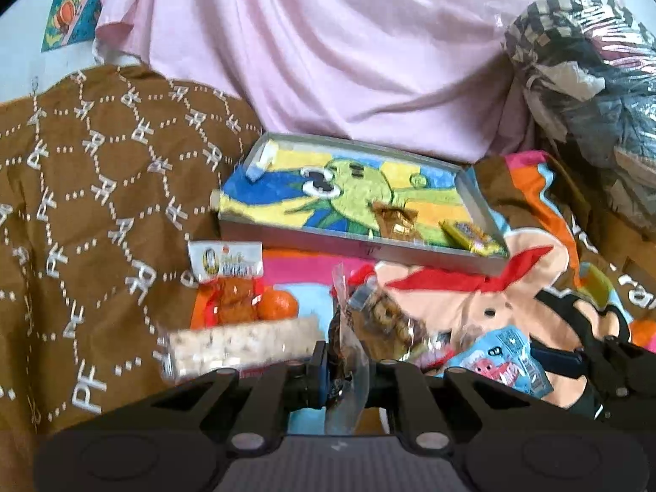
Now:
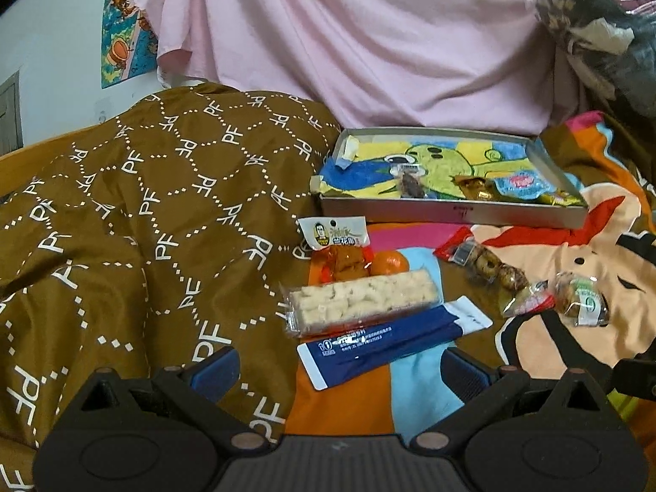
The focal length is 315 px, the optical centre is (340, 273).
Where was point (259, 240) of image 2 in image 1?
[142, 269]
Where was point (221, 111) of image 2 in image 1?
[138, 101]
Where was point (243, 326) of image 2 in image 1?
[118, 371]
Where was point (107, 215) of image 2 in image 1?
[4, 220]
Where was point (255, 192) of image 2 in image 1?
[149, 206]
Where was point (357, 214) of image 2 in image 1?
[255, 240]
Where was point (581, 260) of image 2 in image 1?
[492, 312]
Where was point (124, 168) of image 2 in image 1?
[29, 161]
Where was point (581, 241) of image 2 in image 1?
[496, 288]
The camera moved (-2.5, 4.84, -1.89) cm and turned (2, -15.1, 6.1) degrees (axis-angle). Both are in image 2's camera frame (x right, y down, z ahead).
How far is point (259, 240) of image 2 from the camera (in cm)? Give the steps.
Same point in image 1: (142, 269)
Lens distortion: too large to triangulate
Estimated depth ≈ 27.6 cm
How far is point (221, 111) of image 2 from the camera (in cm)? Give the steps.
Same point in image 1: (138, 101)
Lens distortion: too large to triangulate
Estimated depth ≈ 41.0 cm
